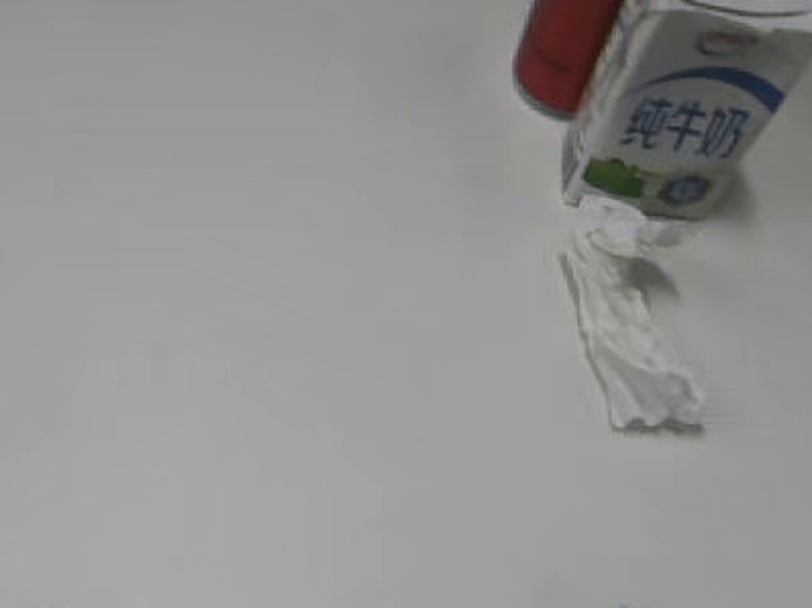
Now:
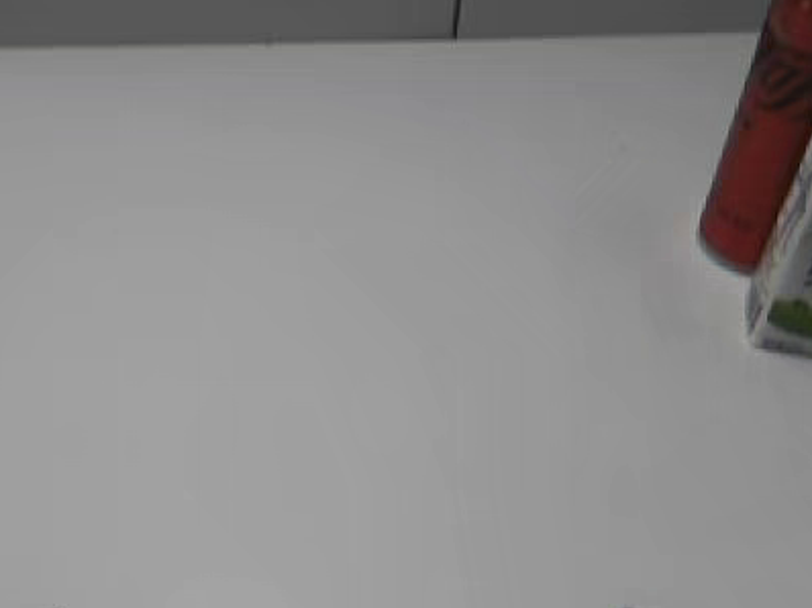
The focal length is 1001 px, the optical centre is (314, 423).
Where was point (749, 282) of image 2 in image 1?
[565, 130]
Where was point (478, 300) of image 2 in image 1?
[278, 163]
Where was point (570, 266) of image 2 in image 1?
[378, 113]
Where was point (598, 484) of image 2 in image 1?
[414, 383]
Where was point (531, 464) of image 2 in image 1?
[344, 364]
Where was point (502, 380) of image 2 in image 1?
[309, 263]
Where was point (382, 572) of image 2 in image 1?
[189, 509]
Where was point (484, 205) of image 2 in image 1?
[279, 35]
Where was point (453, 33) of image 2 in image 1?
out of view
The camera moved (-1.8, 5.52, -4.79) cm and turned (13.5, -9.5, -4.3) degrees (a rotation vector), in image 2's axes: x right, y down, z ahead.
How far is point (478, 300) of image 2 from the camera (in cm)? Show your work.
Same point in image 1: (278, 163)
Lens distortion: small
Corrected for the turn = (278, 163) rotated by (-13.5, 9.5, 4.3) degrees = (454, 408)
Parallax in y = 408 − 300 = 108 px
Pixels from centre = 408 − 423 = -15 px
Depth = (focal length × move down − pixels from centre × move ahead) ÷ parallax = (1001 × 5.52 − (-15) × (-4.79)) ÷ 108 = (5525.52 − 71.85) ÷ 108 = 5453.67 ÷ 108 = 50.5 cm
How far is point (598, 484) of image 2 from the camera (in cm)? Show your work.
Same point in image 1: (414, 383)
Lens distortion: small
Corrected for the turn = (414, 383) rotated by (-13.5, 9.5, 4.3) degrees = (584, 639)
Parallax in y = 639 − 484 = 155 px
Pixels from centre = 639 − 423 = 216 px
Depth = (focal length × move down − pixels from centre × move ahead) ÷ parallax = (1001 × 5.52 − 216 × (-4.79)) ÷ 155 = (5525.52 − (-1034.64)) ÷ 155 = 6560.16 ÷ 155 = 42.3 cm
